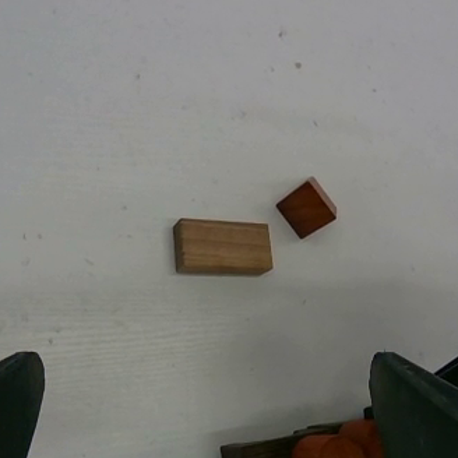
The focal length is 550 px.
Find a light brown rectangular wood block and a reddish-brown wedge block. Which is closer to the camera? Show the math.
Light brown rectangular wood block: pixel (211, 247), depth ≈ 32.8 cm
Reddish-brown wedge block: pixel (307, 208), depth ≈ 36.1 cm
Depths: 32.8 < 36.1
Answer: light brown rectangular wood block
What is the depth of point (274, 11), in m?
0.421
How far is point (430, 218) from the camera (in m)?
0.446
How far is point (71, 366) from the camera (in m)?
0.292
